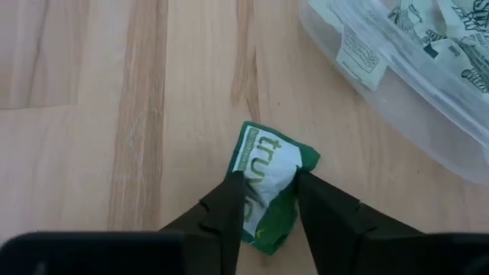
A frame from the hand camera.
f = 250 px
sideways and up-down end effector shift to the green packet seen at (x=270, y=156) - Right: 0.0 cm and up: 1.1 cm.
